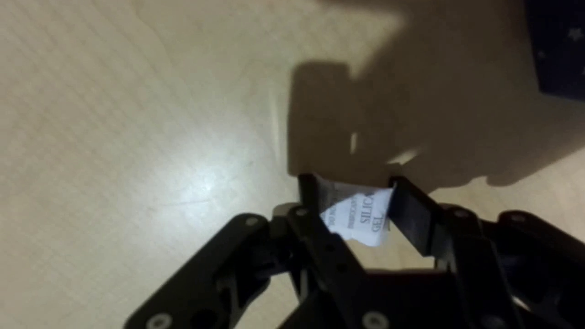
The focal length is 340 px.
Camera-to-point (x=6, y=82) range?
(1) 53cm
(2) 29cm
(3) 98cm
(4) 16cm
4

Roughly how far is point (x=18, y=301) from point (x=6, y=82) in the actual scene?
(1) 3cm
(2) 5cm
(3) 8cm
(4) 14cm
4

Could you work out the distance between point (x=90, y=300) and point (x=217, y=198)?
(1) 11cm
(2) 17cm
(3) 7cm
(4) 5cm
1

